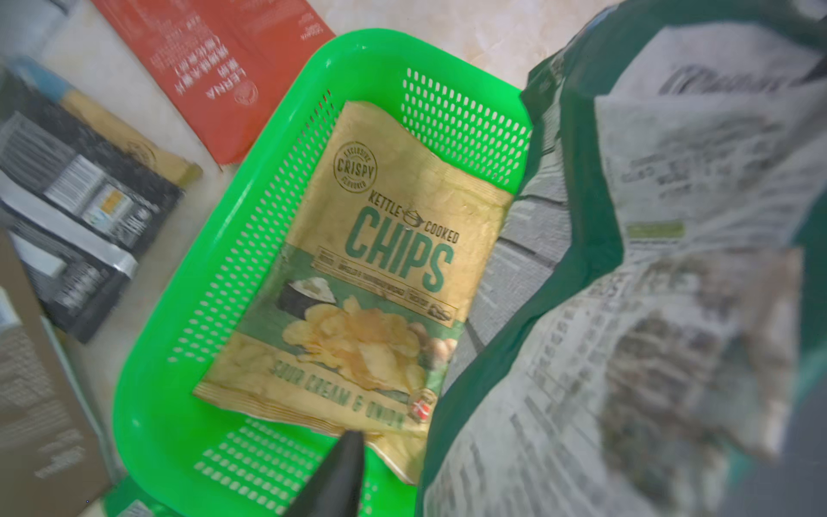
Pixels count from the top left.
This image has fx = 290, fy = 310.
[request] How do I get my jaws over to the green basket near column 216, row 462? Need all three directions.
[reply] left by 150 mm, then down by 123 mm, then forward by 67 mm
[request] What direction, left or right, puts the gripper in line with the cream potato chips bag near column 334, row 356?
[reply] left
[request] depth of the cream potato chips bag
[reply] 259 mm
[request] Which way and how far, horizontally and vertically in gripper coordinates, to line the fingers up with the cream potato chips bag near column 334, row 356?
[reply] left by 78 mm, then down by 93 mm
